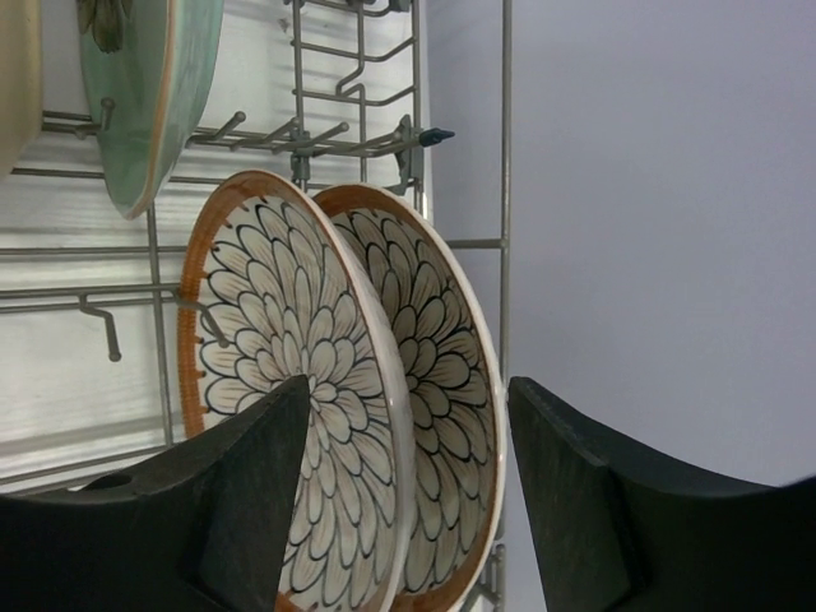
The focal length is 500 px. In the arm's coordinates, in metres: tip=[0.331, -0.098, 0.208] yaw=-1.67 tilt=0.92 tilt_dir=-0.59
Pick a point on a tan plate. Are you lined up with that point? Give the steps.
Tan plate: pixel (435, 315)
Going straight down, the gripper lands at: (387, 381)
Offset right in the picture ≈ 0.051 m
Offset up in the picture ≈ 0.016 m
Picture right, in the arm's axes = (cos(yaw), sin(yaw)) = (cos(-1.67), sin(-1.67)) = (-0.099, -0.995)
Picture up, in the arm's axes = (-sin(yaw), cos(yaw)) = (0.995, -0.099)
Move = offset right × picture right + offset up × picture up = 0.051 × (-0.099, -0.995) + 0.016 × (0.995, -0.099) = (0.011, -0.052) m
Target = tip + move = (0.331, -0.098) + (0.011, -0.052) = (0.342, -0.150) m
Distance to move = √(0.011² + (-0.052)²) = 0.053 m
Lined up (within 0.02 m)? 0.053 ≥ 0.02, so no
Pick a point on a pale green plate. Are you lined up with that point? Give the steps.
Pale green plate: pixel (174, 58)
Going straight down, the gripper lands at: (387, 381)
Offset right in the picture ≈ -0.058 m
Offset up in the picture ≈ 0.091 m
Picture right, in the arm's axes = (cos(yaw), sin(yaw)) = (cos(-1.67), sin(-1.67)) = (-0.099, -0.995)
Picture up, in the arm's axes = (-sin(yaw), cos(yaw)) = (0.995, -0.099)
Move = offset right × picture right + offset up × picture up = -0.058 × (-0.099, -0.995) + 0.091 × (0.995, -0.099) = (0.096, 0.049) m
Target = tip + move = (0.331, -0.098) + (0.096, 0.049) = (0.427, -0.049) m
Distance to move = √(0.096² + 0.049²) = 0.108 m
Lined up (within 0.02 m)? 0.108 ≥ 0.02, so no
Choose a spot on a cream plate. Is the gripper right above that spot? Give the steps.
Cream plate: pixel (290, 298)
Going straight down, the gripper lands at: (387, 381)
Offset right in the picture ≈ 0.002 m
Offset up in the picture ≈ 0.023 m
Picture right, in the arm's axes = (cos(yaw), sin(yaw)) = (cos(-1.67), sin(-1.67)) = (-0.099, -0.995)
Picture up, in the arm's axes = (-sin(yaw), cos(yaw)) = (0.995, -0.099)
Move = offset right × picture right + offset up × picture up = 0.002 × (-0.099, -0.995) + 0.023 × (0.995, -0.099) = (0.023, -0.004) m
Target = tip + move = (0.331, -0.098) + (0.023, -0.004) = (0.354, -0.102) m
Distance to move = √(0.023² + (-0.004)²) = 0.023 m
Lined up (within 0.02 m)? 0.023 ≥ 0.02, so no
